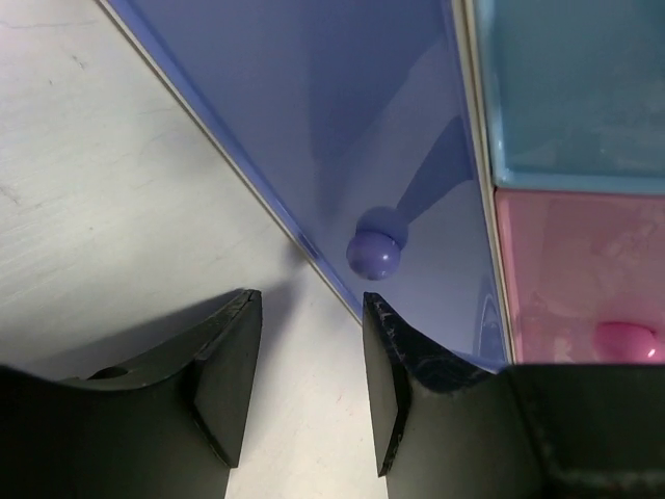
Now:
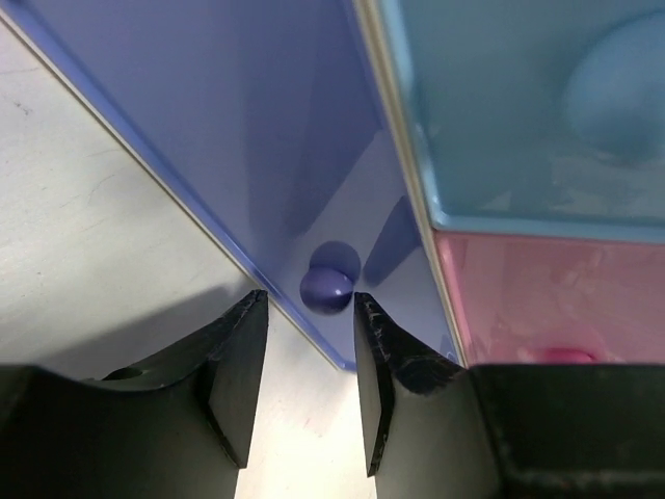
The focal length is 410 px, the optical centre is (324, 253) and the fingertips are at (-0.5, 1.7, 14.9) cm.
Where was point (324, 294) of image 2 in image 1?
[371, 259]
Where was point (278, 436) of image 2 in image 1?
[312, 409]
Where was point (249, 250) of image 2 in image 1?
[296, 212]
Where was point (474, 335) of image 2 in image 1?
[523, 306]
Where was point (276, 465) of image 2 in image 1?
[308, 438]
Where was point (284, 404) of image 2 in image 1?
[318, 379]
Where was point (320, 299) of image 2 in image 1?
[367, 265]
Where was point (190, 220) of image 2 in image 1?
[239, 180]
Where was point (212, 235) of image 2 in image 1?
[260, 196]
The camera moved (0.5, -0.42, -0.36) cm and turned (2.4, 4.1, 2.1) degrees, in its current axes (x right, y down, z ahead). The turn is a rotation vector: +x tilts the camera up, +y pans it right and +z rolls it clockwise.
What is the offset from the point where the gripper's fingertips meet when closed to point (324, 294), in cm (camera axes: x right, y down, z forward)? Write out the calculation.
In image 1: (371, 259)
Lens distortion: too large to triangulate
Depth by eye: about 14.9 cm
Right of the camera = (x - centre x) * depth / focal length = (324 - 324) * 14.9 / 410 = 0.0 cm
Down from the camera = (y - centre y) * depth / focal length = (294 - 253) * 14.9 / 410 = 1.5 cm
Offset = (right, down, depth) - fingertips = (0.0, 1.5, 14.9) - (-0.5, 1.7, 14.9) = (0.5, -0.2, 0.0) cm
If I closed now, would that point be between the fingertips? yes
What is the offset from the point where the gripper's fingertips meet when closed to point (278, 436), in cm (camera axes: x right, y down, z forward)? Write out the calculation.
In image 1: (312, 409)
Lens distortion: small
Without the rotation = (312, 409) rotated by (-2.4, -4.1, -2.1) degrees = (288, 431)
Shift in x = 288 - 278 = 10 px
Pixels from centre = 288 - 324 = -36 px
Depth = (focal length * move right - pixels from centre * move ahead) / shift = (410 * 0.5 - (-36) * (-0.36)) / 10 = (205 - 12.96) / 10 = 192.04 / 10 = 19.2 cm
Right of the camera = (x - centre x) * depth / focal length = (278 - 324) * 19.2 / 410 = -2.2 cm
Down from the camera = (y - centre y) * depth / focal length = (436 - 253) * 19.2 / 410 = 8.6 cm
Offset = (right, down, depth) - fingertips = (-2.2, 8.6, 19.2) - (-0.5, 1.7, 14.9) = (-1.7, 6.9, 4.3) cm
If I closed now, would that point be between the fingertips? no
